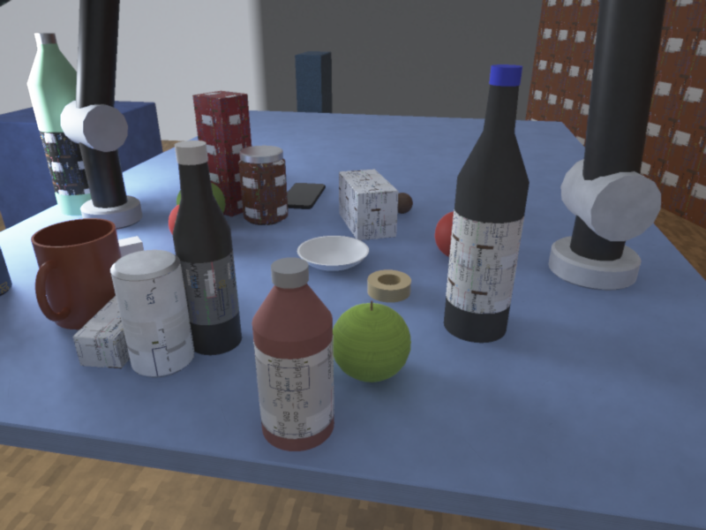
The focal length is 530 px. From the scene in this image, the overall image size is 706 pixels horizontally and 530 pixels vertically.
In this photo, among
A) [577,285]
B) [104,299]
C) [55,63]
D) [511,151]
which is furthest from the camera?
[55,63]

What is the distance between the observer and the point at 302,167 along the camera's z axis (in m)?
1.290

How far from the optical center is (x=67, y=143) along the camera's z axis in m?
0.929

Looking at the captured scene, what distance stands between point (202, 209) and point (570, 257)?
1.676 feet

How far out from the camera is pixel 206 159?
52.2 centimetres

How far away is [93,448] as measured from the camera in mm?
487

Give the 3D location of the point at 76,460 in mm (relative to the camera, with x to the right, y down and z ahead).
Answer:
(-864, 610, 1645)

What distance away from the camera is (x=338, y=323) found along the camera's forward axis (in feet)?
1.760

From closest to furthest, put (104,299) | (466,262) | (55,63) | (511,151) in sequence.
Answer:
(511,151), (466,262), (104,299), (55,63)

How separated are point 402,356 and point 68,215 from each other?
76.6cm

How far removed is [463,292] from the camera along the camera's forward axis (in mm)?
598

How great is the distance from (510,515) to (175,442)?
29.6 cm

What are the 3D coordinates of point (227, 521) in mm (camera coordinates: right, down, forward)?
(-347, 707, 1452)

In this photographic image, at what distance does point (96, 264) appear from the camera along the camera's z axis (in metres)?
0.617

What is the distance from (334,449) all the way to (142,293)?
234mm

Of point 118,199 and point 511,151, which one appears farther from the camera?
point 118,199

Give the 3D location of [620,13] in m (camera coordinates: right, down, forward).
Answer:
(0.309, -0.290, 0.608)

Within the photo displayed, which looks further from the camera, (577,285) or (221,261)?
(577,285)

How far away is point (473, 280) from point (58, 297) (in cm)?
48.2

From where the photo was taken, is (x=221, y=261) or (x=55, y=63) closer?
(x=221, y=261)

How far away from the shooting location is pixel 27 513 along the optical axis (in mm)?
1472

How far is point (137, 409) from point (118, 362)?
7.6cm

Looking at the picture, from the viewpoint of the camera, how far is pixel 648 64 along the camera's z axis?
626mm
